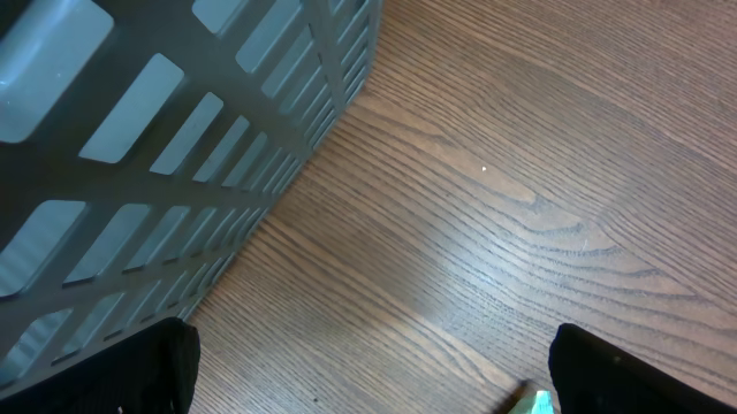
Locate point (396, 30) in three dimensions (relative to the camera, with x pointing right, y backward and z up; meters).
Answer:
(0.021, -0.294, 0.140)

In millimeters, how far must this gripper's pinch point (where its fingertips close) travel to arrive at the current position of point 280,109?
118

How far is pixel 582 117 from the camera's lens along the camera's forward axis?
0.924 feet

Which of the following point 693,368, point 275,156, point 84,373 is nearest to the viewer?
point 84,373

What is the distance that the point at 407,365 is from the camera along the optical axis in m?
0.277

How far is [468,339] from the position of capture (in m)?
0.276

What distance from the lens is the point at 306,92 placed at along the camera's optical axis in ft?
0.616

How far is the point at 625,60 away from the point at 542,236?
15.0 centimetres

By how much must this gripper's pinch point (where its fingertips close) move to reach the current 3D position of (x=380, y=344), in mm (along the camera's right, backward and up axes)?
(8, -184, -68)

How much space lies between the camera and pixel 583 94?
283 mm

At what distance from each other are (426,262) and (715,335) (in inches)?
8.36

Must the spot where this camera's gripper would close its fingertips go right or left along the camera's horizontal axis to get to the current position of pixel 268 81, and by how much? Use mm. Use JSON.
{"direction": "left", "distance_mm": 38}

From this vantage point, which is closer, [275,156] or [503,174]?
[275,156]

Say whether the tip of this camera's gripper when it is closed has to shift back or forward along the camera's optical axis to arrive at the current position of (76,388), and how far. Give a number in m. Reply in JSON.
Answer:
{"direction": "back", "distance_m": 0.034}

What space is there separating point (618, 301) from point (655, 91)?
16.1cm

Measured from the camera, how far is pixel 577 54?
28.5cm

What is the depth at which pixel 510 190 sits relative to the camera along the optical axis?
0.922 feet

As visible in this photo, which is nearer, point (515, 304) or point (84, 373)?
point (84, 373)

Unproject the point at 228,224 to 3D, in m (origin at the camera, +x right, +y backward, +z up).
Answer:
(-0.084, -0.222, -0.010)

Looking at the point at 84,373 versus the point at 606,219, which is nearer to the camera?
the point at 84,373

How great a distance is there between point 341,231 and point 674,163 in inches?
9.99

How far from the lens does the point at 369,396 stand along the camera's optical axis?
0.277 m

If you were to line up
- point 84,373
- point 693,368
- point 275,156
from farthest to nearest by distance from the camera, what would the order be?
point 693,368 → point 275,156 → point 84,373

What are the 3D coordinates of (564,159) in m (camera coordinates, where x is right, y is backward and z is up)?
(0.146, -0.280, 0.037)

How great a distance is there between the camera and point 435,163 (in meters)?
0.285

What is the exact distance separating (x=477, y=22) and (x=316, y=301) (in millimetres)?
250

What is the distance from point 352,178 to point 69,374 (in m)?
0.233
